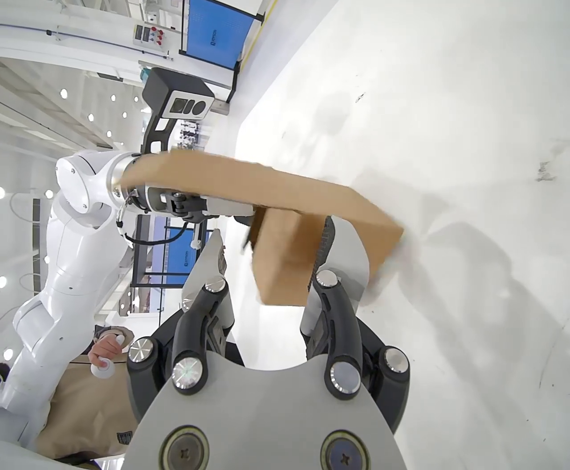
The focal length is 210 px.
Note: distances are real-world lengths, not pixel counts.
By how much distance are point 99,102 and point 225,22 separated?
9.500ft

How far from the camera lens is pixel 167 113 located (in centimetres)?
20.2

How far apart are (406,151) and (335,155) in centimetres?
8.8

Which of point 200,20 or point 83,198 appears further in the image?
point 200,20

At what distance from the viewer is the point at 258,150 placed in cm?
50.4

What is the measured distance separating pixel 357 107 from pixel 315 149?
7.5 centimetres

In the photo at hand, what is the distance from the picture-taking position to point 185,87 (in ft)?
0.636

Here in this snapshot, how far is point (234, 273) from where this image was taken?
648mm

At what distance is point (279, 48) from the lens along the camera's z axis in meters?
2.249

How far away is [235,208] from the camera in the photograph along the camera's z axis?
0.198 m

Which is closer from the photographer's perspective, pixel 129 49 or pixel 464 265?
pixel 464 265

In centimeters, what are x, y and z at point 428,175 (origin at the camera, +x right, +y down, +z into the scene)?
(10.4, -3.7, 13.4)

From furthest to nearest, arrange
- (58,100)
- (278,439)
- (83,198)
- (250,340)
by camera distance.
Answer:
(58,100) > (250,340) > (83,198) > (278,439)

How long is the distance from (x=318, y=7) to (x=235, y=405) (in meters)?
2.375

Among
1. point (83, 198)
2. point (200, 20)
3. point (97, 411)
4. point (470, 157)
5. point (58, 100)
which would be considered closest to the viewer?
point (470, 157)

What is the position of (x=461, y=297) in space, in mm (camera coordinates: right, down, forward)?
(107, 37, 112)

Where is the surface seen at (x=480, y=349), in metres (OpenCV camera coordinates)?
(0.110, 0.061, 0.100)

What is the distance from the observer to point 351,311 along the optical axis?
7.4 cm

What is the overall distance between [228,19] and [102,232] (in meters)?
4.065

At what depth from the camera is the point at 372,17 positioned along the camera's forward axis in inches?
7.16

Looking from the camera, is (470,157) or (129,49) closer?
(470,157)

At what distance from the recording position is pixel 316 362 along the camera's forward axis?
2.45 inches

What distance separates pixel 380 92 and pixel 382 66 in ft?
0.079
